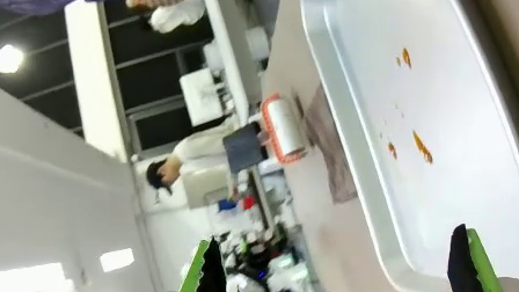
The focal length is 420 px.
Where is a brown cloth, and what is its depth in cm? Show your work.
Location: (326, 137)
Endpoints: (311, 101), (344, 200)
Span in the image = √((344 - 311)² + (200 - 101)²) = 104 px
True span ≈ 16.6 cm
Distance = focal length · true span / span in the image = 420 · 16.6 / 104 = 67.0 cm
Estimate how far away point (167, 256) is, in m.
5.374
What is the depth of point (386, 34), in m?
0.354
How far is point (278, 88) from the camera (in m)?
0.974
